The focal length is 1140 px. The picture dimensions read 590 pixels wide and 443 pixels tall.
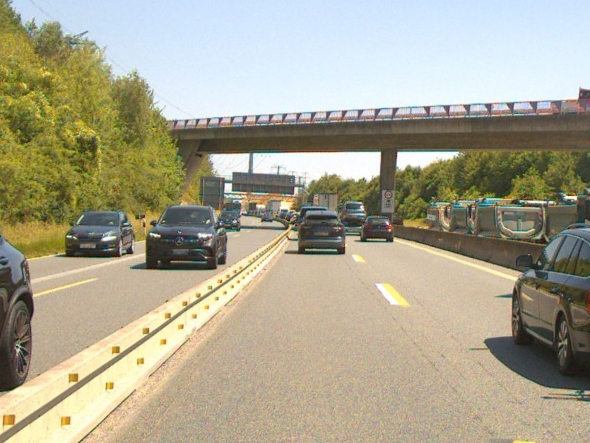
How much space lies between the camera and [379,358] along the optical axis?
483 inches

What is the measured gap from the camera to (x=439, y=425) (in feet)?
27.4

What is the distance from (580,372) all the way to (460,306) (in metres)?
8.58

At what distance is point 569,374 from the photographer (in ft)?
36.7

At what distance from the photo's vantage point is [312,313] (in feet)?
57.4

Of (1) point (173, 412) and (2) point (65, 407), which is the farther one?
(1) point (173, 412)

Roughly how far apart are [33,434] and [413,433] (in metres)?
2.77

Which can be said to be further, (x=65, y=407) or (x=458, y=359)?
(x=458, y=359)

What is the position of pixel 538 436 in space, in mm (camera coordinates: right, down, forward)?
(1725, 1453, 8015)

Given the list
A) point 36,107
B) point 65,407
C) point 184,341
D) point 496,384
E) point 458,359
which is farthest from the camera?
point 36,107

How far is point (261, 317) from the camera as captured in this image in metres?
16.7

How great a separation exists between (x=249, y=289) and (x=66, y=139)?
113 ft

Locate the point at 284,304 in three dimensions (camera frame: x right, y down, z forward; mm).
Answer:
(-171, 1333, 19353)

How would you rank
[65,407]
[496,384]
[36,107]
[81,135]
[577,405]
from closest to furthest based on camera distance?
1. [65,407]
2. [577,405]
3. [496,384]
4. [36,107]
5. [81,135]

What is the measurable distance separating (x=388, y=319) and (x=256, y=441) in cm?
902

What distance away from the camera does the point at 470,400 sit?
9.56 meters

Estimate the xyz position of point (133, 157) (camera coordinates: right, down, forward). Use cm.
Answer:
(-1100, -416, 7841)

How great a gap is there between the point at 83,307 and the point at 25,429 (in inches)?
478

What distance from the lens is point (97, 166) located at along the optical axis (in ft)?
196

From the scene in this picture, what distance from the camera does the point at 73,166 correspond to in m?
59.7

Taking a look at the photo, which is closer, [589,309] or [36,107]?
[589,309]

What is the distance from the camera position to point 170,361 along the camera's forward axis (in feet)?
38.2

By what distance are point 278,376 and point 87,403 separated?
3081mm
